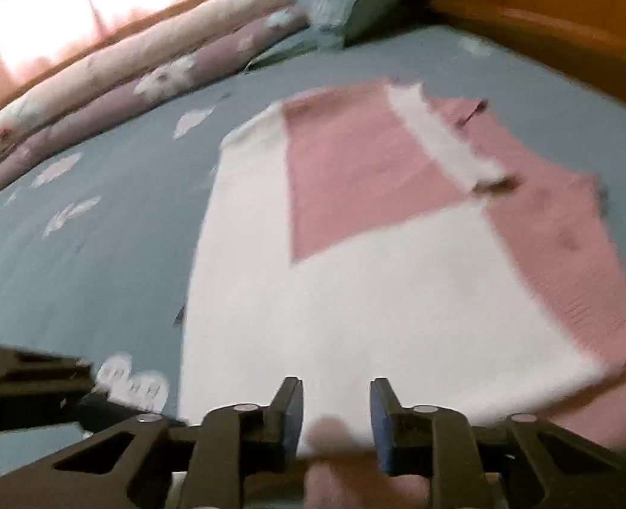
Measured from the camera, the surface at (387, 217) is 27.6 centimeters away.
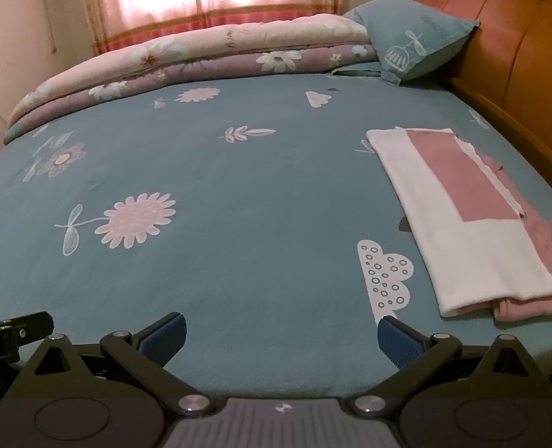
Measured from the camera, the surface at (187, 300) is 32.5 centimeters away.
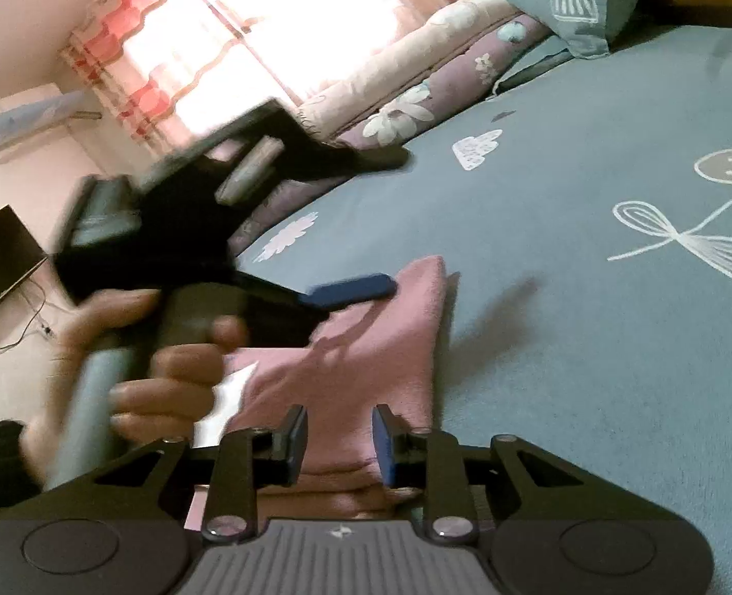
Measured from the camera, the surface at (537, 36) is 55.4 centimeters away.
